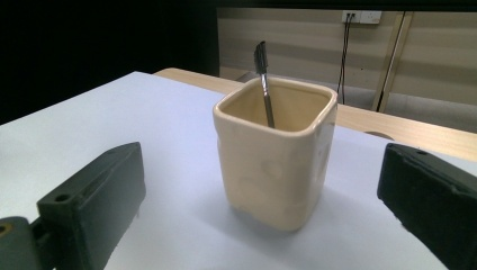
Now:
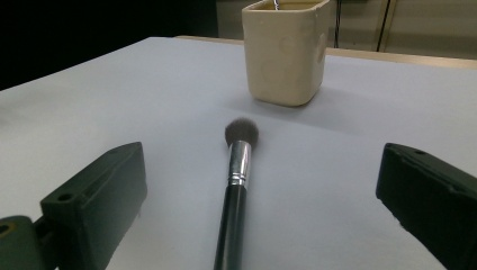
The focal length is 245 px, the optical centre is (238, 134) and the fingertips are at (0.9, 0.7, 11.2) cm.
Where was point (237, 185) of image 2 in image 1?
out of view
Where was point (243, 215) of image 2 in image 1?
out of view
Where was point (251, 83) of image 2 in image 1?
[228, 192]
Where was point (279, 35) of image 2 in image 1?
[262, 156]
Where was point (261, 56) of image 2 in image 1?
[239, 171]
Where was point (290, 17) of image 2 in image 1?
[277, 139]
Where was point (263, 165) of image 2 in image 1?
out of view
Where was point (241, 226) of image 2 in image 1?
out of view
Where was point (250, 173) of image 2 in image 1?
out of view
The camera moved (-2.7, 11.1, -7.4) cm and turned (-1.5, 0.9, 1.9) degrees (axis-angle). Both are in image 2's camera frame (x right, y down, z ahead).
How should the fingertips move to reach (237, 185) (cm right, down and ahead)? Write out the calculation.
Same point in image 1: out of view, so can't triangulate
Estimated depth ~ 18.7 cm
Right of the camera = (x - centre x) * depth / focal length = (237 - 238) * 18.7 / 245 = -0.1 cm
Down from the camera = (y - centre y) * depth / focal length = (185 - 134) * 18.7 / 245 = 3.9 cm
Offset = (right, down, depth) - fingertips = (-0.1, 3.9, 18.7) - (0.9, 0.7, 11.2) = (-1.0, 3.2, 7.5) cm
Would closing now pinch that exact spot? no
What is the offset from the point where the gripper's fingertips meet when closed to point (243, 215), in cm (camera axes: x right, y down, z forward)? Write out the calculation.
Same point in image 1: out of view, so can't triangulate
Estimated depth ~ 17.0 cm
Right of the camera = (x - centre x) * depth / focal length = (243 - 238) * 17.0 / 245 = 0.3 cm
Down from the camera = (y - centre y) * depth / focal length = (215 - 134) * 17.0 / 245 = 5.6 cm
Offset = (right, down, depth) - fingertips = (0.3, 5.6, 17.0) - (0.9, 0.7, 11.2) = (-0.6, 4.9, 5.8) cm
Would closing now pinch that exact spot? no
